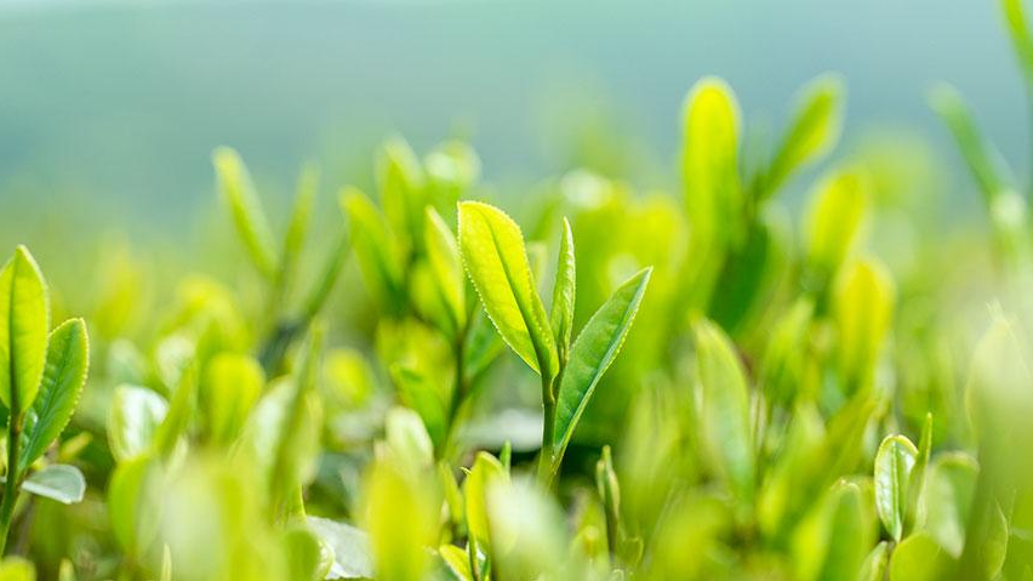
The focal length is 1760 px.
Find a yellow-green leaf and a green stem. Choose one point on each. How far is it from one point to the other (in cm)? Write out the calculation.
Yellow-green leaf: pixel (595, 355), depth ≈ 27.1 cm
Green stem: pixel (10, 479), depth ≈ 27.9 cm
Gap across the image ≈ 9.5 cm
Depth gap = 27.9 - 27.1 = 0.8 cm
Straight-line distance = √(gap across the image² + depth gap²) = √(9.5² + 0.8²) = 9.5 cm
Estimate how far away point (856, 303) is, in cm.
36.6
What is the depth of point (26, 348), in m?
0.279
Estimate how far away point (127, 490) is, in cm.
27.9
